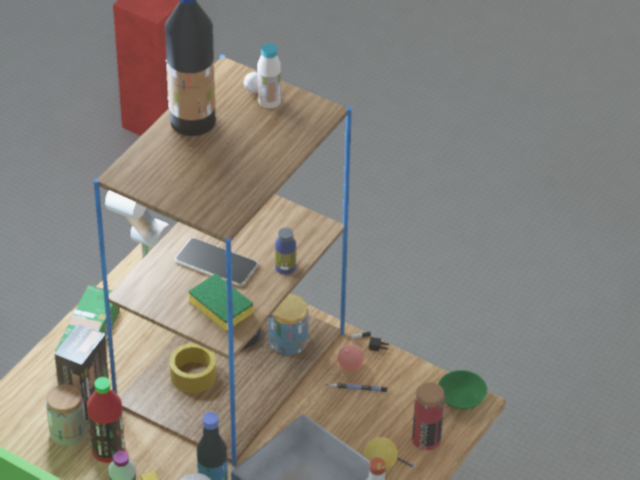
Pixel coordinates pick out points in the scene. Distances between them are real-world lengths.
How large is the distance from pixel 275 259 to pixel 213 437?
37.9 cm

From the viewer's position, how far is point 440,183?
5938 millimetres

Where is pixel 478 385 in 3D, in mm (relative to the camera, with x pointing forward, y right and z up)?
(4237, 332, -305)

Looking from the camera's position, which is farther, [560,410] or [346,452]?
[560,410]

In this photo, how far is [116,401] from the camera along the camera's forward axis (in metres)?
4.00

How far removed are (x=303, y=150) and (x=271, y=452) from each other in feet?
2.14

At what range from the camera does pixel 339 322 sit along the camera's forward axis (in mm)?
4382

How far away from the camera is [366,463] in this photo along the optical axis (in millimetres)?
4021

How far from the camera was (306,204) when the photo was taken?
19.249ft

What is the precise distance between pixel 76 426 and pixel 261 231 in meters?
0.54

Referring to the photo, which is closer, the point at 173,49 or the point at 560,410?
the point at 173,49

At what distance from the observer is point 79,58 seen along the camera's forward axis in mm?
6323

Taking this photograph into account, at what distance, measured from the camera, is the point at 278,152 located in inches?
150.17

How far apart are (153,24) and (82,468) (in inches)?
76.63

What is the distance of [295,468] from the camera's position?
161.00 inches

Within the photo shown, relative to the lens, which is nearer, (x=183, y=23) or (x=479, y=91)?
(x=183, y=23)

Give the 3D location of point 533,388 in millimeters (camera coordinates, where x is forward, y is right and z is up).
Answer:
(5375, 568, -395)
